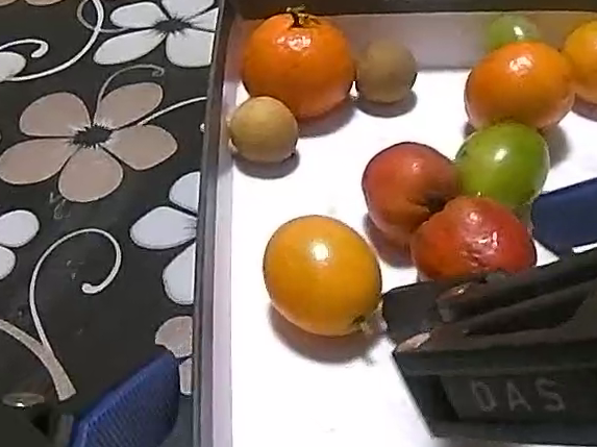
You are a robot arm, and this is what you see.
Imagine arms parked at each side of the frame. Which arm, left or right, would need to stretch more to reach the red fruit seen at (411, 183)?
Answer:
left
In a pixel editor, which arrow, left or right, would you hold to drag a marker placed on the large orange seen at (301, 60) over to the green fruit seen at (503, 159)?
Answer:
right
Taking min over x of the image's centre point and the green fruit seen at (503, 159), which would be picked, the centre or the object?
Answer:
the centre
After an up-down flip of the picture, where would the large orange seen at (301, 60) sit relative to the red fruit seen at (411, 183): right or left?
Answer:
left
